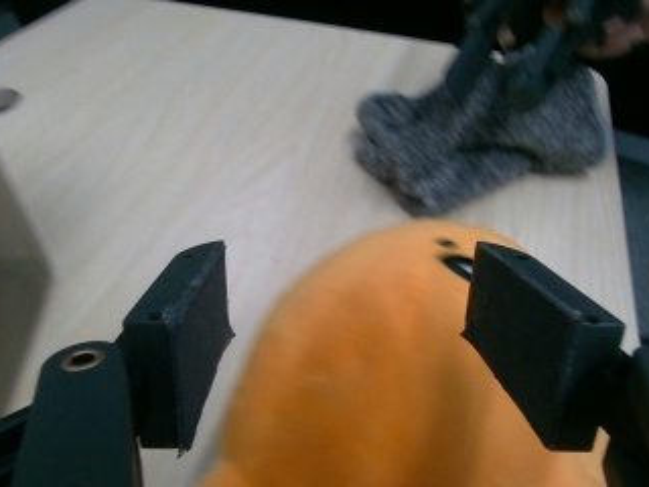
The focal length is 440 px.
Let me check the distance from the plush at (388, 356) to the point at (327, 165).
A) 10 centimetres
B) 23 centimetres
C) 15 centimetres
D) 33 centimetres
B
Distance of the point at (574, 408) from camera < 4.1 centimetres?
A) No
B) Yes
A
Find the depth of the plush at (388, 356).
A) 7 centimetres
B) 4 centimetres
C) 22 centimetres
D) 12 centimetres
D
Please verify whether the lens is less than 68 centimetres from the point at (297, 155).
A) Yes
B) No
A
